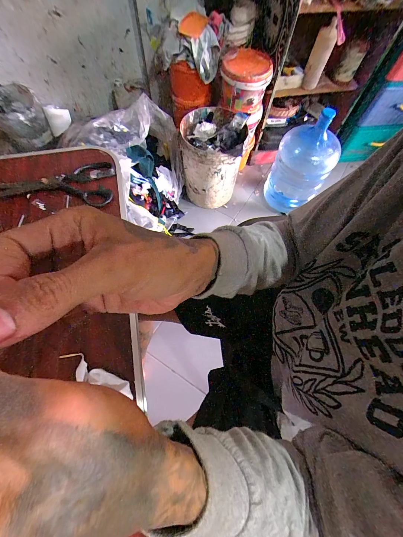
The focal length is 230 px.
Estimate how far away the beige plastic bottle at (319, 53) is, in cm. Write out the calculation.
Edges: (335, 16), (305, 89)
True span ≈ 33.3 cm
Span in pixels = √((335 − 305)² + (89 − 16)²) = 79 px
Distance = focal length × true span ÷ span in pixels = 230 × 33.3 ÷ 79 = 96.9 cm
